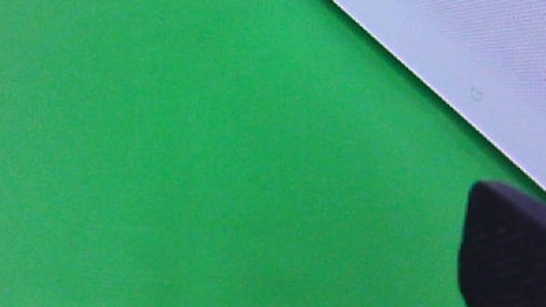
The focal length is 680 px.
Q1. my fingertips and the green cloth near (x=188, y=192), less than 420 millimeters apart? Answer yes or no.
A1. yes

